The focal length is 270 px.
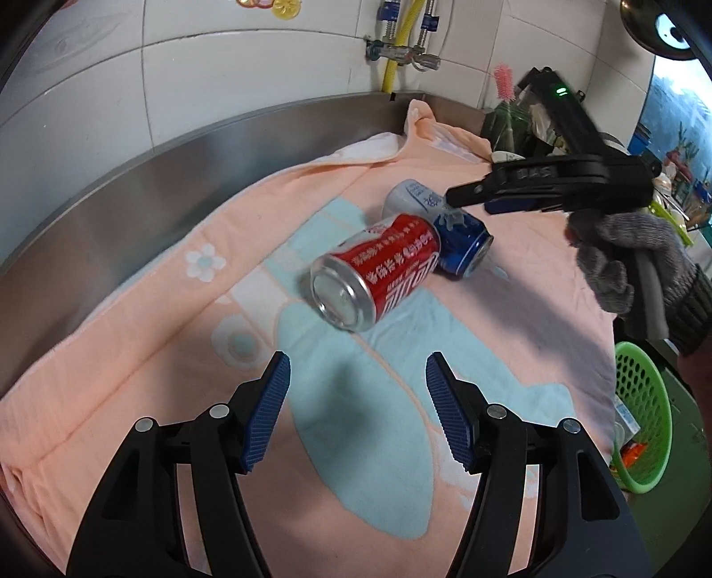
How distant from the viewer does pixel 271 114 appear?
264 millimetres

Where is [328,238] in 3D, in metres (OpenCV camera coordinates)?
(-0.032, -0.055, 0.293)

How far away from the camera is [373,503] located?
136 mm

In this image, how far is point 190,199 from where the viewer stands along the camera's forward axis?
233mm

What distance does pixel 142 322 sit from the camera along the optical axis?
175 mm

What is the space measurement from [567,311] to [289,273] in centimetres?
32.7

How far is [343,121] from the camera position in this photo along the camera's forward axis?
37.8cm

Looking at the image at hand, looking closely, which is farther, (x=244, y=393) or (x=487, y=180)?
(x=487, y=180)

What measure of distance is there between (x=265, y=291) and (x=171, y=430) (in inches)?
6.93

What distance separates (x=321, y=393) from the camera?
0.603 ft

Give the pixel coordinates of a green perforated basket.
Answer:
(645, 400)

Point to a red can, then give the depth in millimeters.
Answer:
[378,271], 184 millimeters

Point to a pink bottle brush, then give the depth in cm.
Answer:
(505, 82), 44.9 cm

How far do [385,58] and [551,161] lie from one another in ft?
1.446

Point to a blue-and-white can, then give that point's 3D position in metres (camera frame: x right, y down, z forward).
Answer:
[463, 240], at (0.096, -0.044, 0.236)

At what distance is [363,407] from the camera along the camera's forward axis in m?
0.181

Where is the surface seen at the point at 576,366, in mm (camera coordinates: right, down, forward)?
(234, 84, 218)

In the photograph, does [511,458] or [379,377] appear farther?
[379,377]

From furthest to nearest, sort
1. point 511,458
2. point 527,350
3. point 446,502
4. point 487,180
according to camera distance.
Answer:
point 527,350, point 487,180, point 446,502, point 511,458

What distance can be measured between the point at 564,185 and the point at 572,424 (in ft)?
0.513

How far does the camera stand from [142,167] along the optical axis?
16.9 centimetres

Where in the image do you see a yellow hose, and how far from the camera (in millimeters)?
(389, 75), 418 millimeters
